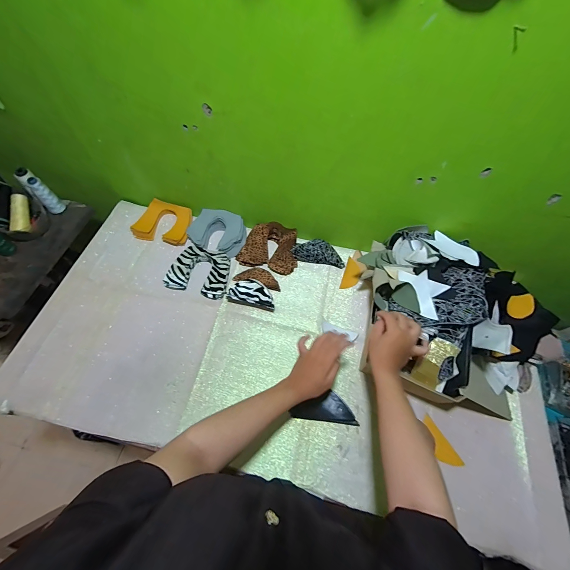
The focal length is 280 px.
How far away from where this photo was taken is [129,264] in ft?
2.551

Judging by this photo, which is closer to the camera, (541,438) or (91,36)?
(91,36)

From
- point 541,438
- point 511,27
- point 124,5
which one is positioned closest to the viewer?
point 511,27

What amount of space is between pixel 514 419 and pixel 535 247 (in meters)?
0.390

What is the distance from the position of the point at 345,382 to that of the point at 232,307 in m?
0.328

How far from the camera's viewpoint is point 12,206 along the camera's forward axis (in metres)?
0.754

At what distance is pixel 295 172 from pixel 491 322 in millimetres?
515

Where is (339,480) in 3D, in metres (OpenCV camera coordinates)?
(0.107, 0.380, 0.546)

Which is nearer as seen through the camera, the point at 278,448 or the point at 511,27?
the point at 511,27

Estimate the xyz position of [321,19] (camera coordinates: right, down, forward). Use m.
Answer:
(0.053, -0.389, 0.411)

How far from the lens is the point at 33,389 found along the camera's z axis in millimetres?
602

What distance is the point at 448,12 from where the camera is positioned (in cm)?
36.7

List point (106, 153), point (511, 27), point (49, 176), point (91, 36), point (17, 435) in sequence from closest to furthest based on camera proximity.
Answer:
point (511, 27) < point (91, 36) < point (106, 153) < point (49, 176) < point (17, 435)

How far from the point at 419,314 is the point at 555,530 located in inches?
17.40

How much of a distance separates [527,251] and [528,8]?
499mm

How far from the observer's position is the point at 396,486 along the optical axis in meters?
0.356

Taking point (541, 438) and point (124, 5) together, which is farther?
point (541, 438)

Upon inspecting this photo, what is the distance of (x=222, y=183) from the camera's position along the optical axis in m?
0.739

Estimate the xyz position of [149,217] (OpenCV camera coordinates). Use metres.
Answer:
(-0.405, -0.203, 0.839)

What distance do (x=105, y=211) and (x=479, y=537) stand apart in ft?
3.975

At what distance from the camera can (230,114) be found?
0.562m

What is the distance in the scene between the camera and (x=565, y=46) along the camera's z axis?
360 mm

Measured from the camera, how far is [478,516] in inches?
21.04
